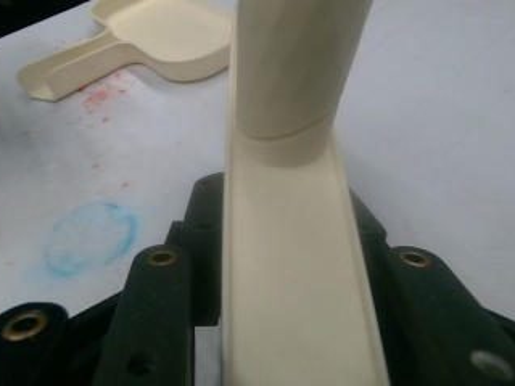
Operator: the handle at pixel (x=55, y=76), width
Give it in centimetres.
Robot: 3.0 centimeters.
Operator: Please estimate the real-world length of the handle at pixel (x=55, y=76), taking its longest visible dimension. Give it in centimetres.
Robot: 8.5 centimeters.
